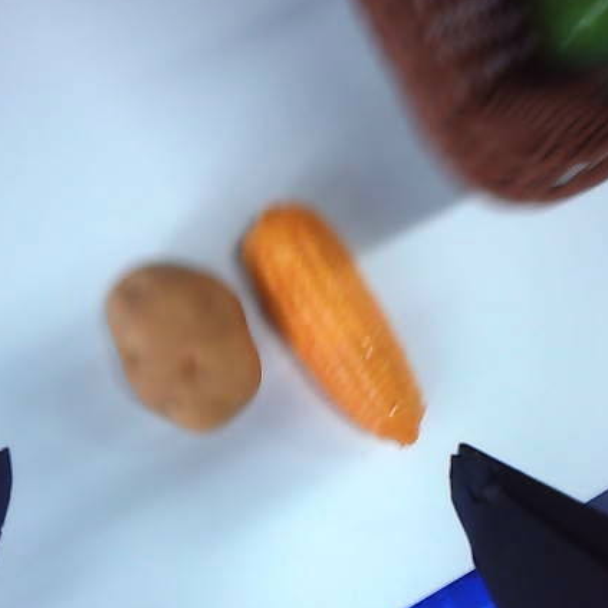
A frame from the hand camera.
In a horizontally flipped copy of this photo, is the tan potato at (180, 328) to the left or right of the corn at (316, 299)? -> Right.
If the picture were mirrored horizontally, on which side of the tan potato at (180, 328) would the corn at (316, 299) show up, left or right? -> Left.
